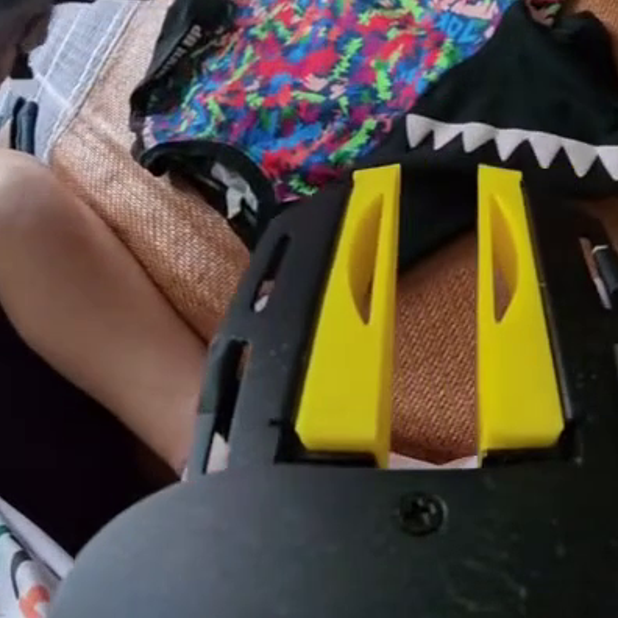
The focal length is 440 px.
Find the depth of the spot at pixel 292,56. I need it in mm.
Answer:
429
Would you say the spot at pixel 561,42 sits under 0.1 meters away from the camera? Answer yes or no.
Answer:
No
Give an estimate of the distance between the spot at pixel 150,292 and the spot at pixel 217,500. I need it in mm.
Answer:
473
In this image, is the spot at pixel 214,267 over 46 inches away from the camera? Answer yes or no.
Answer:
No
